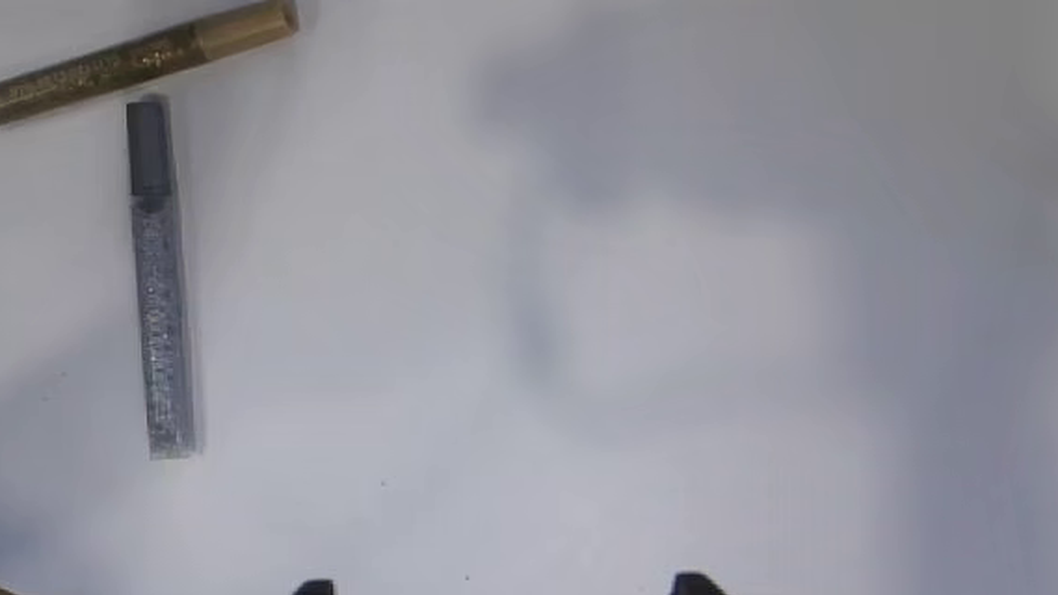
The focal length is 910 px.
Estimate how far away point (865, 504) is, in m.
0.311
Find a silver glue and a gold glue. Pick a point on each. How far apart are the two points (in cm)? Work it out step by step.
Silver glue: pixel (158, 279), depth: about 33.9 cm
Gold glue: pixel (134, 62), depth: about 32.9 cm
Offset in the image plane: about 7.6 cm
Depth offset = 33.9 - 32.9 = 1.0 cm
Straight-line distance = sqrt(offset in the image plane^2 + depth offset^2) = sqrt(7.6^2 + 1.0^2) = 7.7 cm
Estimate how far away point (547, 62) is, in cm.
31.1
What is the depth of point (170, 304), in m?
0.342
